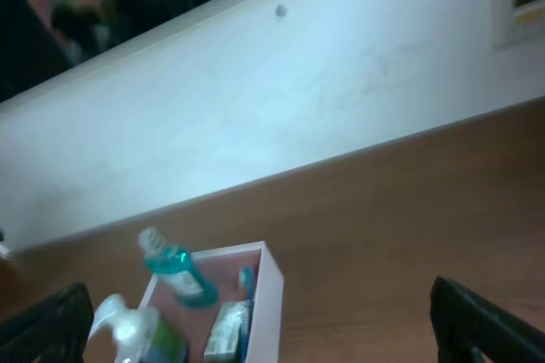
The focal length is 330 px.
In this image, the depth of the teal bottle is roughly 48.4 cm.
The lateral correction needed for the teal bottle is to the left.
